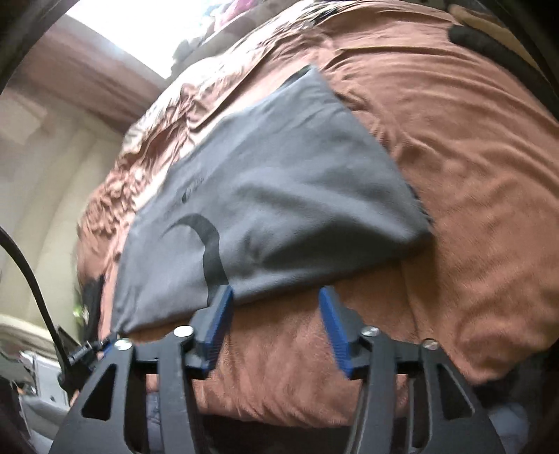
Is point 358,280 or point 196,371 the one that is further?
point 358,280

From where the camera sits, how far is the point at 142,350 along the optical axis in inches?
2.61

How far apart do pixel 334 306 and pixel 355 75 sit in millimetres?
243

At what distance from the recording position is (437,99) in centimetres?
11.8

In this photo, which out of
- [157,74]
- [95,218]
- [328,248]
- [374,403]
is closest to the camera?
[374,403]

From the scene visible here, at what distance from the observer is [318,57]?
0.264 meters

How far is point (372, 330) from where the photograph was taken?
0.073m

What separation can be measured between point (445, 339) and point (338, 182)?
0.124m

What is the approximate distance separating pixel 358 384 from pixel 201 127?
0.514 m

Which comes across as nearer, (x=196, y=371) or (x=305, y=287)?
(x=196, y=371)

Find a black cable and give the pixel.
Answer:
(33, 283)

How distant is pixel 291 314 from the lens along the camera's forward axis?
5.88 inches

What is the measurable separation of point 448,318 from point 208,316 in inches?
4.81

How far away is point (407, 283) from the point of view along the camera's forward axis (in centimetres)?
11.1

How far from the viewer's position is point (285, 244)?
0.157m

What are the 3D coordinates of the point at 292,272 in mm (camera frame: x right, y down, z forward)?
(10, 25, 154)

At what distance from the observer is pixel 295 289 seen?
0.153 meters

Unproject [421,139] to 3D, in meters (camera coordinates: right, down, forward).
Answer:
(0.100, -0.068, 0.120)
